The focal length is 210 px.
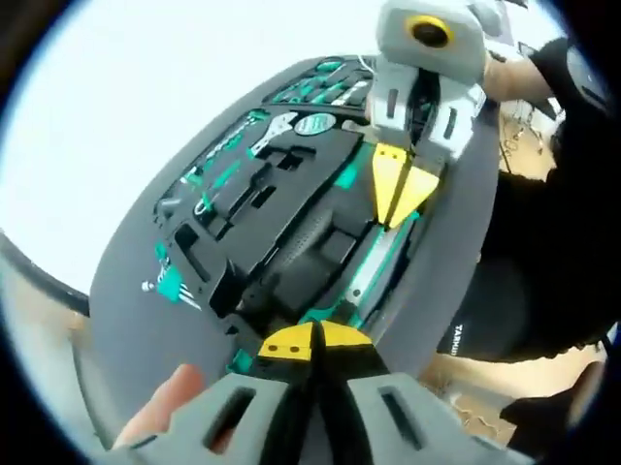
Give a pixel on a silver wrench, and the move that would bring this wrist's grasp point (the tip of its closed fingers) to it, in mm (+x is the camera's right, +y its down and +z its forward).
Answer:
(272, 131), offset (-58, -195, 141)

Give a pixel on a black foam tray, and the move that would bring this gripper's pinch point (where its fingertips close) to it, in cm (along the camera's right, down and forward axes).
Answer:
(281, 194), offset (-2.9, -8.7, 6.9)

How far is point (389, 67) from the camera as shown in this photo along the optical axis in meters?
0.11

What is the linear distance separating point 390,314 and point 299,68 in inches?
28.08

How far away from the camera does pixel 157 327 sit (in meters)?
0.20

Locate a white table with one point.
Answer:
(116, 116)

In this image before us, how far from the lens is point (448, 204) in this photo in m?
0.17

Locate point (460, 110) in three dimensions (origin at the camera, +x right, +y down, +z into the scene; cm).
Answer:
(10.1, -8.4, 9.6)

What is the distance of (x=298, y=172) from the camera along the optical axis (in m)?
0.20

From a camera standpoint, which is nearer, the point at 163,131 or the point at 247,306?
the point at 247,306

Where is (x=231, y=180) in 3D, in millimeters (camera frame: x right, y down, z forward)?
(-101, -63, 230)

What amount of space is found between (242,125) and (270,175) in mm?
174

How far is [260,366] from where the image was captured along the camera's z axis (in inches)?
2.53

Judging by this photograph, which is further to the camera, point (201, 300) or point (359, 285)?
point (201, 300)

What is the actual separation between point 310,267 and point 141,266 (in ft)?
1.09

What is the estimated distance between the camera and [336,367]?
6.3 centimetres

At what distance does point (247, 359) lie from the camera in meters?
0.13

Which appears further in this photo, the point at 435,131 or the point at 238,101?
the point at 238,101

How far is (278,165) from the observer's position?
235mm

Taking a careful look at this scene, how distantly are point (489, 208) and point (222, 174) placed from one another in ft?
1.06

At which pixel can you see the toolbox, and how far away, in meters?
(209,260), 0.178 meters

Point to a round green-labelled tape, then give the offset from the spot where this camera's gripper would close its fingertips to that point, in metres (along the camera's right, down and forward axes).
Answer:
(313, 124), offset (0.002, -0.190, 0.116)
